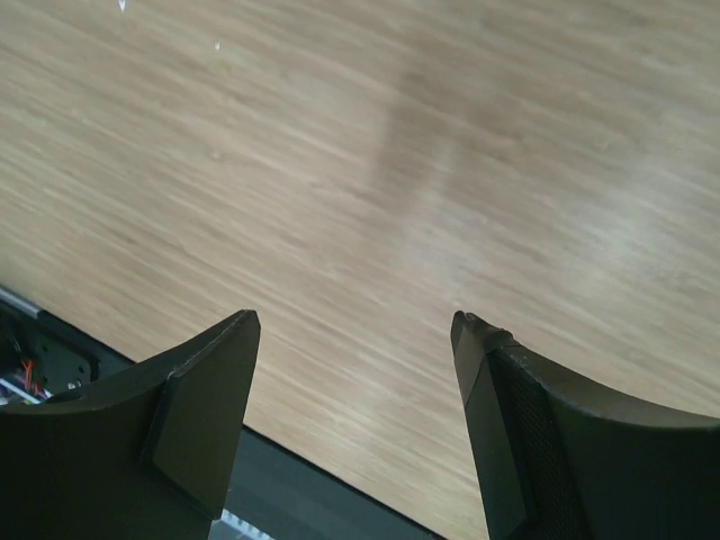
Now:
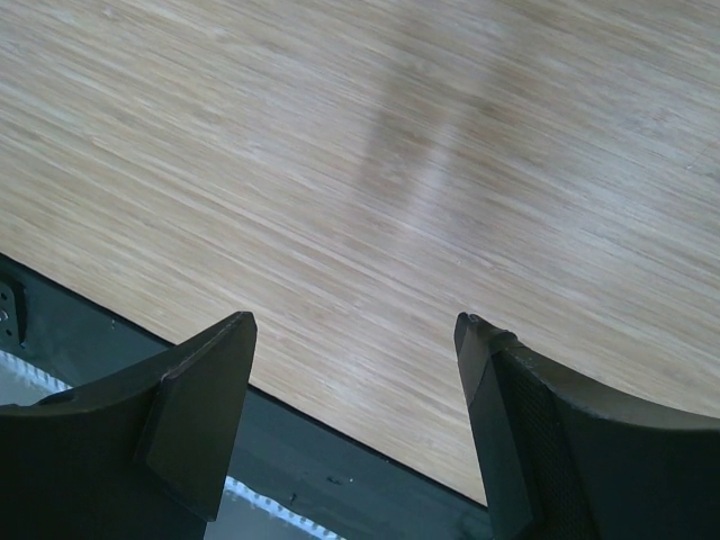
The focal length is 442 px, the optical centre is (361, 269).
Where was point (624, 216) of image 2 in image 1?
[653, 348]
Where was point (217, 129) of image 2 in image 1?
[301, 251]
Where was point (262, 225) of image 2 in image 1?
[333, 329]
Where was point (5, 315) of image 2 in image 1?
[78, 384]
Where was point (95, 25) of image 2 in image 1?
[201, 163]
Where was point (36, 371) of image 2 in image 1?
hidden
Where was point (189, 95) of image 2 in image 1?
[279, 223]
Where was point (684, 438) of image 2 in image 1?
on the gripper
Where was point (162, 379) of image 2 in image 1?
on the gripper
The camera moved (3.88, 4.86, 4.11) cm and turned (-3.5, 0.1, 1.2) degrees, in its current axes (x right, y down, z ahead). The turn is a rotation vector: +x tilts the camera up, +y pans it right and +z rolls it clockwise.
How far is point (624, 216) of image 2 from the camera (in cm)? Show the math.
In image 1: (653, 348)
Lens distortion: small
Without the rotation = (653, 348) rotated by (3.5, -0.1, -1.2) degrees = (651, 314)
Disparity in y = 314 - 216 = 98 px
Pixels from centre = 314 - 269 = 45 px
Depth = (focal length * move down - pixels from centre * move ahead) / disparity = (442 * 4.86 - 45 * 4.11) / 98 = (2148.12 - 184.95) / 98 = 1963.17 / 98 = 20.0 cm
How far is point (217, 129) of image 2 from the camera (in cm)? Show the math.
In image 1: (301, 251)
Lens distortion: small
Without the rotation = (301, 251) rotated by (3.5, -0.1, -1.2) degrees = (299, 225)
Disparity in y = 225 - 129 = 96 px
Pixels from centre = 225 - 269 = -44 px
Depth = (focal length * move down - pixels from centre * move ahead) / disparity = (442 * 4.86 - (-44) * 4.11) / 96 = (2148.12 - (-180.84)) / 96 = 2328.96 / 96 = 24.3 cm
